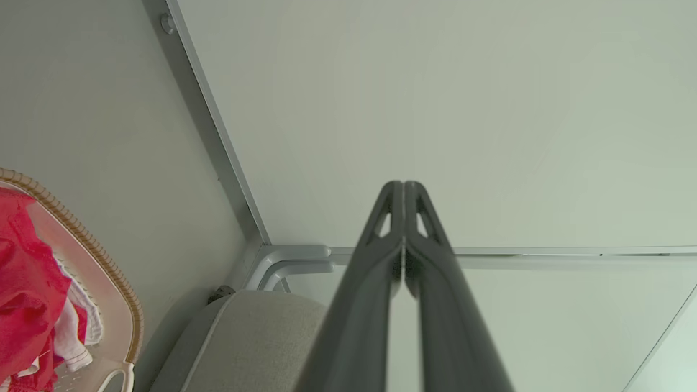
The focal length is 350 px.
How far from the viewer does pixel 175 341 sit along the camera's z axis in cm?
75.1

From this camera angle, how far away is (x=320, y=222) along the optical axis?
2.949ft

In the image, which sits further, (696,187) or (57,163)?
(696,187)

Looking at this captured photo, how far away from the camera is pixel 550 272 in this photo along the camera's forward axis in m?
0.846

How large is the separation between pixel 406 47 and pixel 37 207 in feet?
1.717

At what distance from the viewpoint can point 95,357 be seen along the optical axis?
1.506 feet

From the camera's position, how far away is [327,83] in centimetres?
65.3

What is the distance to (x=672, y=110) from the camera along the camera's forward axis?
1.775ft

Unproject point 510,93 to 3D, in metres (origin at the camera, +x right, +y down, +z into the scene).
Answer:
(0.290, -0.183, 0.591)

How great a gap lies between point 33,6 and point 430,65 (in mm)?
567

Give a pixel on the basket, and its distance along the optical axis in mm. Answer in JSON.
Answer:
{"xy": [112, 285], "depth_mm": 446}

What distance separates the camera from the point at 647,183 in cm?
64.6

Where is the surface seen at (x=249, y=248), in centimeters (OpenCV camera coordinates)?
(-26.8, 14.3, 102.2)

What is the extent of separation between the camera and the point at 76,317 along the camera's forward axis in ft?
1.408

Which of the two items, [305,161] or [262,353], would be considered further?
[305,161]

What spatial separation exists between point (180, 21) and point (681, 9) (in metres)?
0.819

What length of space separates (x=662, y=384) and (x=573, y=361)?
0.371m

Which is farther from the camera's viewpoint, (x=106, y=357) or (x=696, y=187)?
(x=696, y=187)
